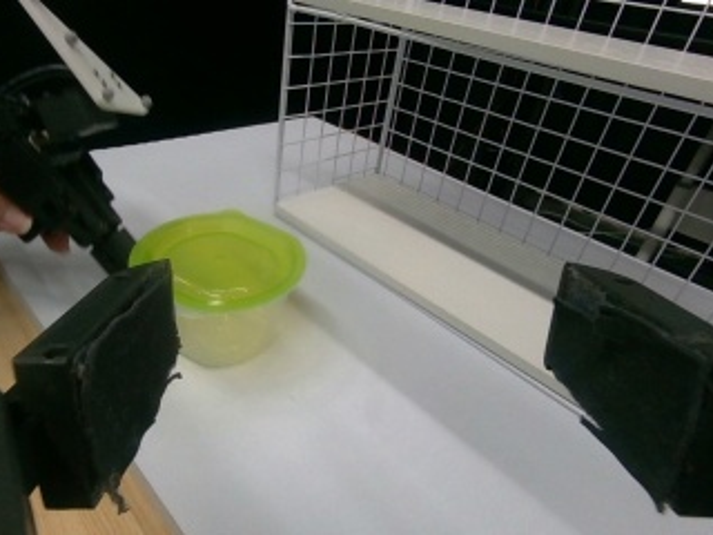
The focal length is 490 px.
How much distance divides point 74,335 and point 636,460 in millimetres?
84

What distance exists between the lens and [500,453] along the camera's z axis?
28.5 cm

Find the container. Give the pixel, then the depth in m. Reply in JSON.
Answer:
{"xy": [223, 277], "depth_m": 0.309}

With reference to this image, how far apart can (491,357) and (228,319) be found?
187 mm

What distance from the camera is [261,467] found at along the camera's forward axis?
249 millimetres

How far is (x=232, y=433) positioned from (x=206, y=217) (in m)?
0.148

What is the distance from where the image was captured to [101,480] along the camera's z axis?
0.065 meters

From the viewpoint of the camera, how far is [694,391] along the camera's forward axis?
0.065 metres

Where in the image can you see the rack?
(535,134)

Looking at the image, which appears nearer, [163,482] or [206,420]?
[163,482]

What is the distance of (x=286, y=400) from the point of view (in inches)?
11.38

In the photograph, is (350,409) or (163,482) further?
(350,409)

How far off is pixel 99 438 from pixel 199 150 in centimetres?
57.0

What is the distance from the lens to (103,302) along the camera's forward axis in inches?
2.91

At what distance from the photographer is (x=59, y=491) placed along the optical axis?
0.210 ft

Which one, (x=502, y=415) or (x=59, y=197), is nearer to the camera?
(x=59, y=197)

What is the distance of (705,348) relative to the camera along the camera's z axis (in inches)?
2.61

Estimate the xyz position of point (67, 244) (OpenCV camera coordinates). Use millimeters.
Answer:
(-197, -16, 314)

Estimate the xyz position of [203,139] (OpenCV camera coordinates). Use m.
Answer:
(-0.201, -0.168, 0.621)
